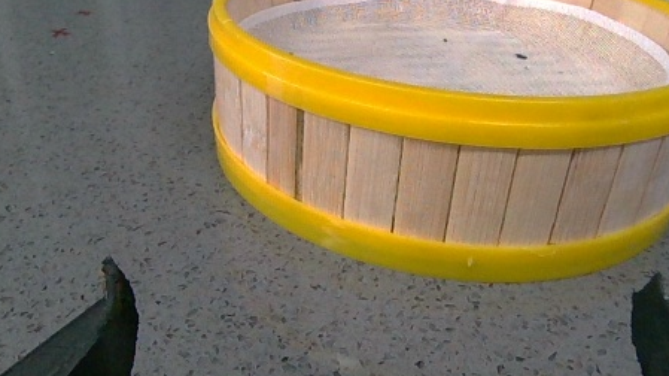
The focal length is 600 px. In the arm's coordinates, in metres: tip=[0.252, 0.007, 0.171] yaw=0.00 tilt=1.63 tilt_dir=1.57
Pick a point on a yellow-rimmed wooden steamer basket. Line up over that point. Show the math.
Yellow-rimmed wooden steamer basket: at (470, 184)
Going straight down, the gripper lands: below the image
Offset right in the image ≈ 0.037 m
Offset up in the image ≈ 0.083 m
Image right, in the arm's axes = (cos(yaw), sin(yaw)) = (cos(0.00), sin(0.00)) = (1.000, 0.000)
Image up, in the arm's axes = (-sin(yaw), cos(yaw)) = (0.000, 1.000)
Move = offset right × image right + offset up × image up = 0.037 × (1.000, 0.000) + 0.083 × (0.000, 1.000) = (0.037, 0.083) m
New position = tip + move = (0.252, 0.007) + (0.037, 0.083) = (0.289, 0.090) m
Length of the move = √(0.037² + 0.083²) = 0.091 m
Already lined up (within 0.02 m)? 0.091 ≥ 0.02, so no
